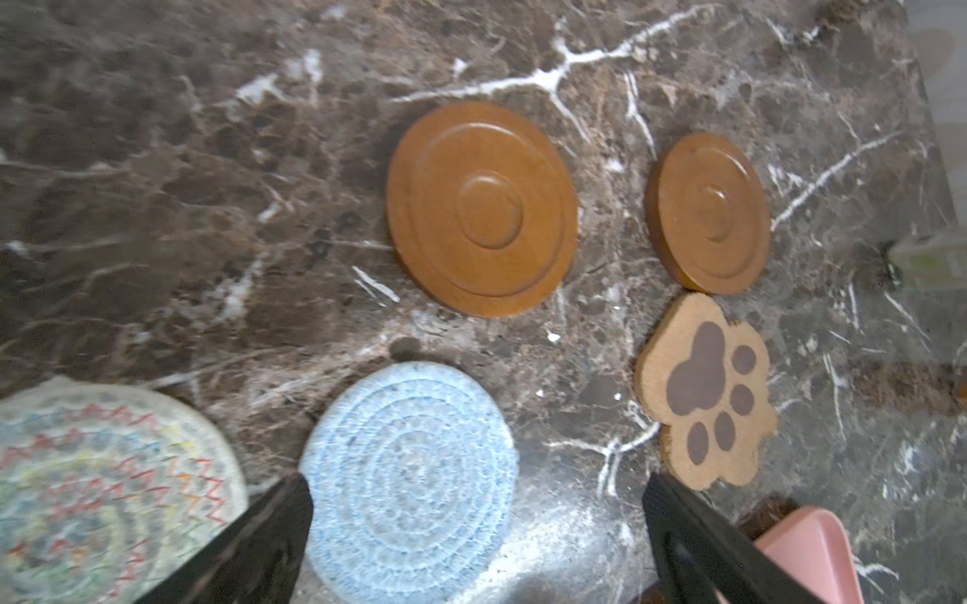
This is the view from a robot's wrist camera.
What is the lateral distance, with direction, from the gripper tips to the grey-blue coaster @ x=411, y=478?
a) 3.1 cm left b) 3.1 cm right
a
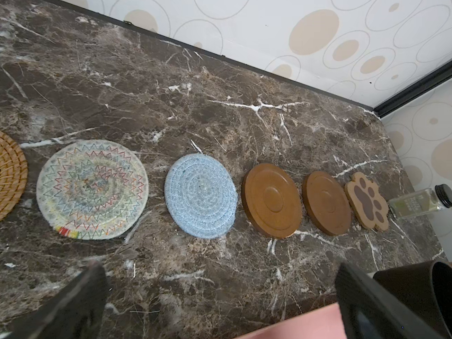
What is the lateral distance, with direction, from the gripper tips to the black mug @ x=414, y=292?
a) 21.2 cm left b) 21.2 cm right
b
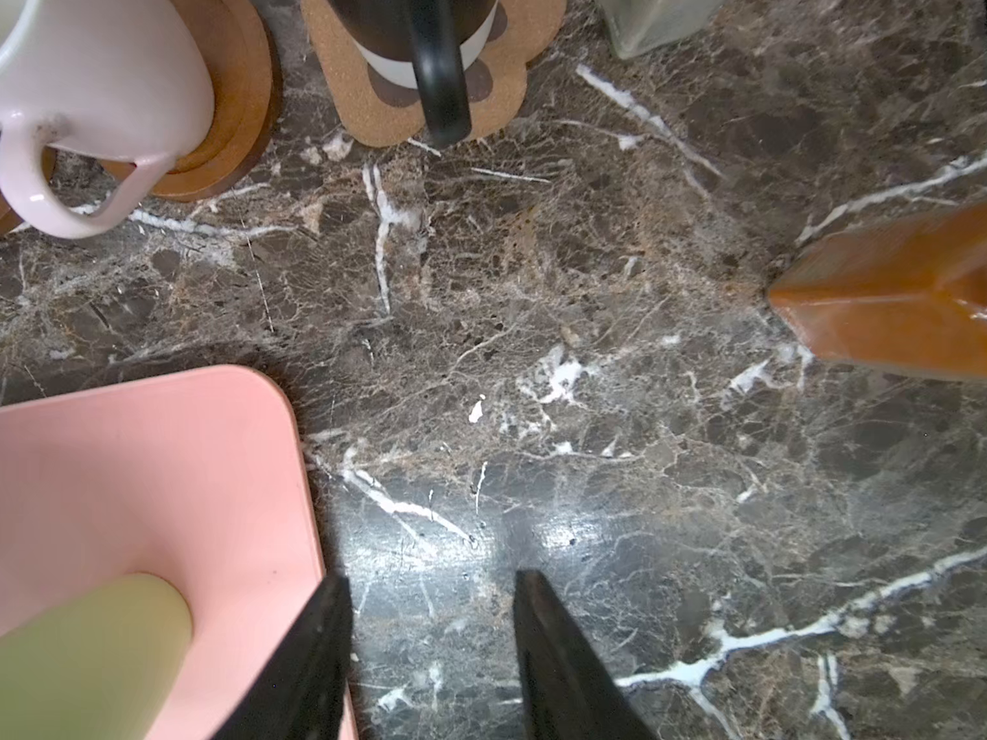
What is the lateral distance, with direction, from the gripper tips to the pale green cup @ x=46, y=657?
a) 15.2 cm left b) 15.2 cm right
a
